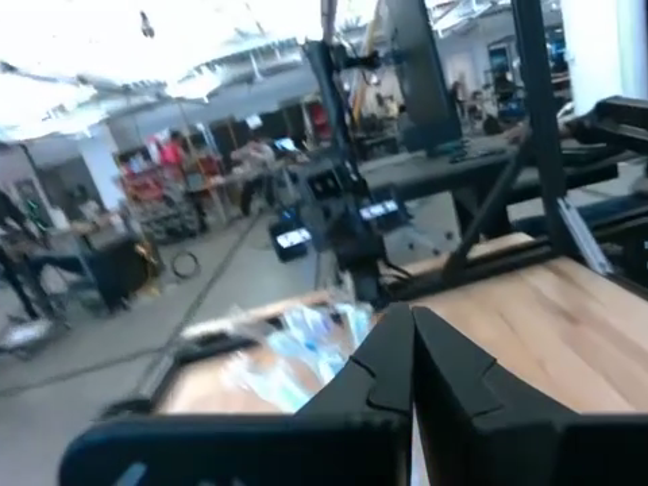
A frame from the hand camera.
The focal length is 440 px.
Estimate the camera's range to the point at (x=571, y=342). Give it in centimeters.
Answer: 52.3 centimeters
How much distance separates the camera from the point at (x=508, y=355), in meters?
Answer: 0.540 meters
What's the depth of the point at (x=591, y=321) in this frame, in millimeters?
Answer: 546 millimeters
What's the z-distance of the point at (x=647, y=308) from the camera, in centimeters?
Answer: 53.3 centimeters
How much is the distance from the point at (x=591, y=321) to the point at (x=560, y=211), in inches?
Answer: 9.2 inches
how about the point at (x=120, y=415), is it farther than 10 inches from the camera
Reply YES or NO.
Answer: YES
